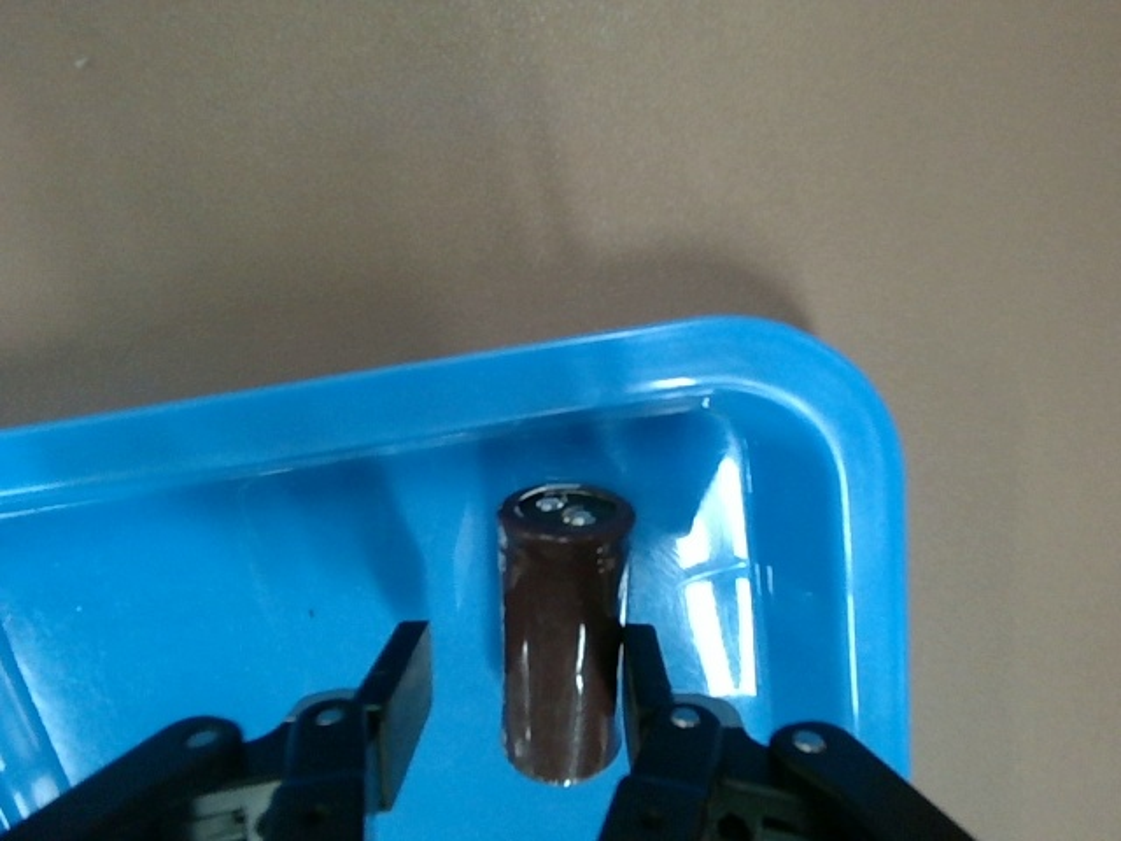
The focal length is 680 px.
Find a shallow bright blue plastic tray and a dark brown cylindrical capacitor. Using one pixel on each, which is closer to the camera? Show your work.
Shallow bright blue plastic tray: at (216, 556), depth ≈ 16.7 cm
Dark brown cylindrical capacitor: at (563, 542), depth ≈ 13.0 cm
Comparison: 13.0 < 16.7
Closer to the camera: dark brown cylindrical capacitor
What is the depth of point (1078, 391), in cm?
15.7
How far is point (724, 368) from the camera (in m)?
0.124
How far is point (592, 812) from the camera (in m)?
0.189
